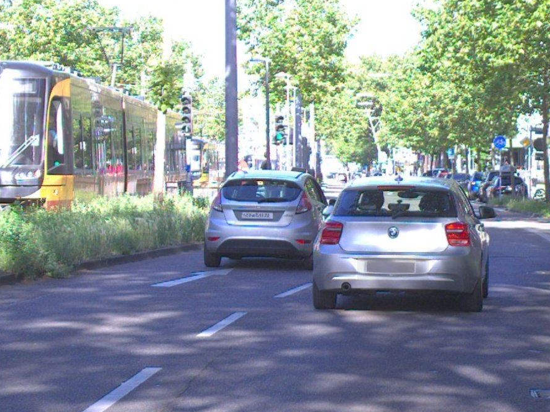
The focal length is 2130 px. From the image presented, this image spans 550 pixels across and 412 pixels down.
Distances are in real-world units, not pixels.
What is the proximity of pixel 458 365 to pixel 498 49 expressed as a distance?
41619mm

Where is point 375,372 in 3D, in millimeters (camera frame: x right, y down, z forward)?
(746, 1236, 15886)

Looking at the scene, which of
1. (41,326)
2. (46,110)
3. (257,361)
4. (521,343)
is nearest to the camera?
(257,361)

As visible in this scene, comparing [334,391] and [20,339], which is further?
[20,339]

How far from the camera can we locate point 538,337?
1902cm

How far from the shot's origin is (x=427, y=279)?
2100 cm

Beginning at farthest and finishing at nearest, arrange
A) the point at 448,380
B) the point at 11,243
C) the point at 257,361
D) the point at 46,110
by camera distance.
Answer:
the point at 46,110
the point at 11,243
the point at 257,361
the point at 448,380

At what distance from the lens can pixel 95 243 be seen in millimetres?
29413

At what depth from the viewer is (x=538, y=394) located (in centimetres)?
1451

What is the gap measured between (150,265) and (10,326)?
11411 mm

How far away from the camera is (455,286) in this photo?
2108 centimetres

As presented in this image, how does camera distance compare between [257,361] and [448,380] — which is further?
[257,361]

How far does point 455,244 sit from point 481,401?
23.3 ft

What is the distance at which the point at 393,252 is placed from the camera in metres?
21.1

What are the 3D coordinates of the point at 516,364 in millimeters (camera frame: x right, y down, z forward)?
(1873, 1228, 16523)

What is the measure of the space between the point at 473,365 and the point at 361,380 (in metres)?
1.42

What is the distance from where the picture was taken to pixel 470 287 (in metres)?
21.1

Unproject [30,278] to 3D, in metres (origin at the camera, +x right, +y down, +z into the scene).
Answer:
(-2.94, 0.86, 25.66)

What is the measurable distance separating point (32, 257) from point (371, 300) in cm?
596

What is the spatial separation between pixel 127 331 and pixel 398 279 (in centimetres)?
306

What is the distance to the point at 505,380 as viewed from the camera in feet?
50.7

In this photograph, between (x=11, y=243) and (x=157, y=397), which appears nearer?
(x=157, y=397)

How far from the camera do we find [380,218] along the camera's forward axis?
69.5 feet
